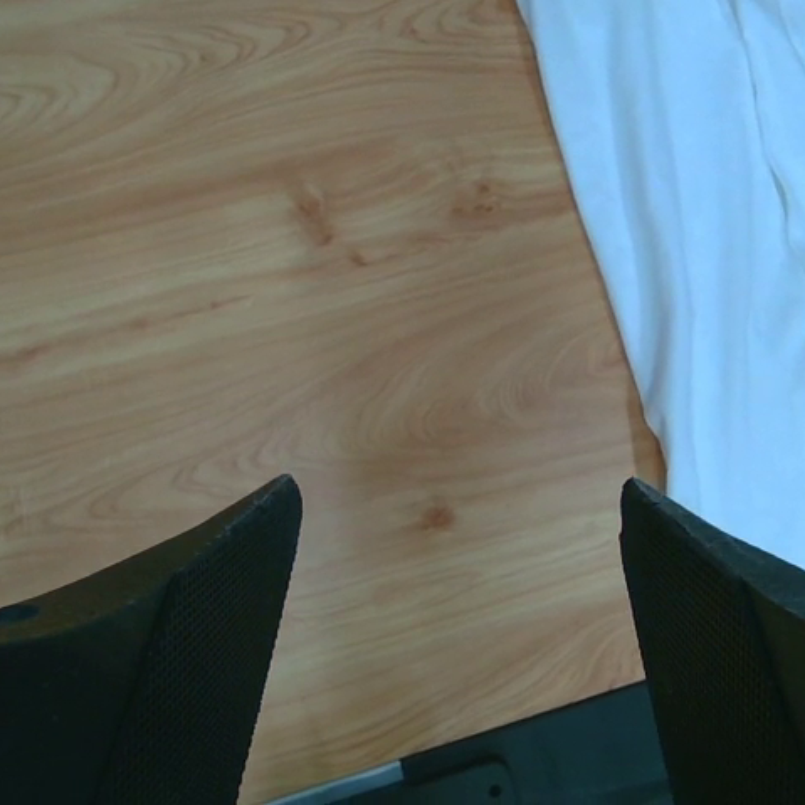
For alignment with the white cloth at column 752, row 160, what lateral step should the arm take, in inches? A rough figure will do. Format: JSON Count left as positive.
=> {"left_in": -6}
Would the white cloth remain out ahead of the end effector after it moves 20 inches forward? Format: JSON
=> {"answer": false}
